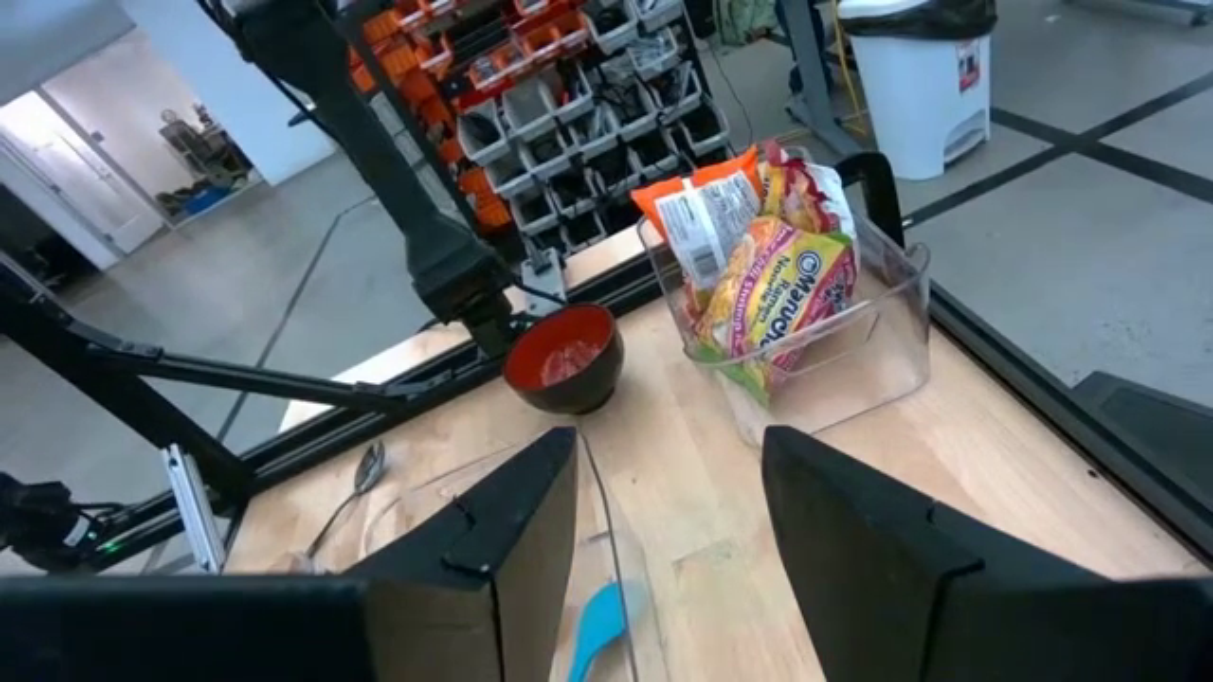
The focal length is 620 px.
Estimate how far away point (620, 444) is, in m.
0.526
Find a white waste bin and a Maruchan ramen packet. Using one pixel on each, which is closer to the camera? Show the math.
White waste bin: at (923, 74), depth ≈ 179.6 cm
Maruchan ramen packet: at (785, 285), depth ≈ 47.0 cm
Depths: 47.0 < 179.6
Closer to the camera: Maruchan ramen packet
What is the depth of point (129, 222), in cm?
518.8
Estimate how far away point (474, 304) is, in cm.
63.8
